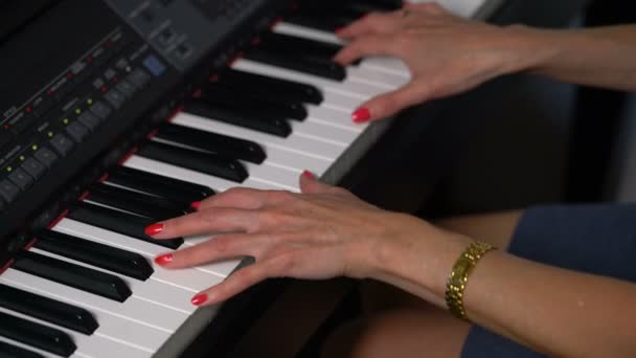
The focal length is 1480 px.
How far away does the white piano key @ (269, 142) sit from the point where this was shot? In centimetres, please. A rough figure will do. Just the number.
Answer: 114
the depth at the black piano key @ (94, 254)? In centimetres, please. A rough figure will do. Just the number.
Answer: 103
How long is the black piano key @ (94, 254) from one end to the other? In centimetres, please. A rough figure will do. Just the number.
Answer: 9
